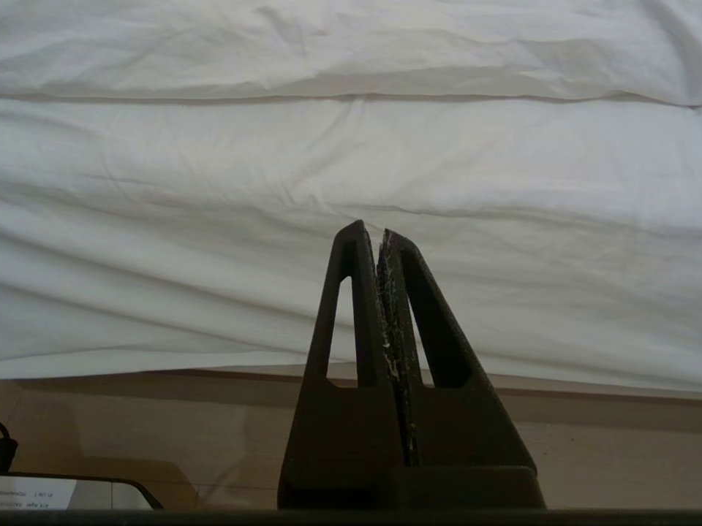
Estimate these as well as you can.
Input: How far does the surface at (314,128) lie from the point of view of this shot? In centimetres, please. Reply in plain English.
Output: It's about 34.7 cm away.
Input: How far off is the surface at (233,228) from whoever took this picture? In centimetres, please. Reply in plain English.
Output: 36.1 cm, roughly.
Input: Can you tell how far the surface at (429,246) is from the camera? In centimetres, please. Reply in plain English.
Output: I'd say 36.4 cm.
Input: Tell me how far into the scene the surface at (212,190) sits, measured from the camera. In centimetres, please. Reply in plain English.
Output: Maybe 34.2 cm.
Input: Report the depth value at the surface at (142,477). In centimetres, please. Reply in plain English.
Output: Estimated at 71.7 cm.
